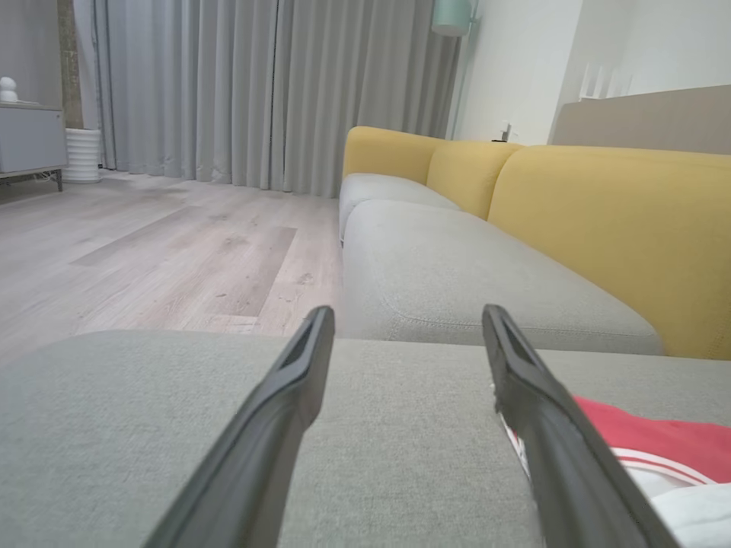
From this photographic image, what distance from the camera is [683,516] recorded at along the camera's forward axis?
0.181m

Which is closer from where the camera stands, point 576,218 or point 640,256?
point 640,256

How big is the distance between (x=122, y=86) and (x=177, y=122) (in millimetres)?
468

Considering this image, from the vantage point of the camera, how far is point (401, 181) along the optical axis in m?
2.364

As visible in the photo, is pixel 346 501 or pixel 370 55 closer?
pixel 346 501

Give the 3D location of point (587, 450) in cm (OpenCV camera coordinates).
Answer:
(3.8, 3.0, 5.8)

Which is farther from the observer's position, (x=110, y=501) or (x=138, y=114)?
(x=138, y=114)

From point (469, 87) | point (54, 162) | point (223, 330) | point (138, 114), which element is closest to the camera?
point (223, 330)

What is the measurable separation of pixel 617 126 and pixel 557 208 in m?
0.518

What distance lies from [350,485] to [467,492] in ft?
0.238

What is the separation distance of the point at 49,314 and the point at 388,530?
1.259 meters

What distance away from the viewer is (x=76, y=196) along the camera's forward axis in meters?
2.370

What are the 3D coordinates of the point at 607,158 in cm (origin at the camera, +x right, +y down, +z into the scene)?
(65.5, -31.7, 95.0)

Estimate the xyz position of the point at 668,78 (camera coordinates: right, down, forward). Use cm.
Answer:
(119.9, -78.3, 134.5)

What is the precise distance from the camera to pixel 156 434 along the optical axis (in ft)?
0.834

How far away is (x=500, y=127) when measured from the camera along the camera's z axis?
7.529 ft

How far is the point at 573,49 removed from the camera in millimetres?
1592

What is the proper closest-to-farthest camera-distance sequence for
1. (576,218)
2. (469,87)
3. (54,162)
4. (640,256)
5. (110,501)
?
1. (110,501)
2. (640,256)
3. (576,218)
4. (54,162)
5. (469,87)

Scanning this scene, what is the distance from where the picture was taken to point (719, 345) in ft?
1.913

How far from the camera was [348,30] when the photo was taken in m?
3.215

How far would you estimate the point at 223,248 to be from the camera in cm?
181.8

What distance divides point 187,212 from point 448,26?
7.575ft

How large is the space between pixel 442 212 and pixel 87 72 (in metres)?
3.316
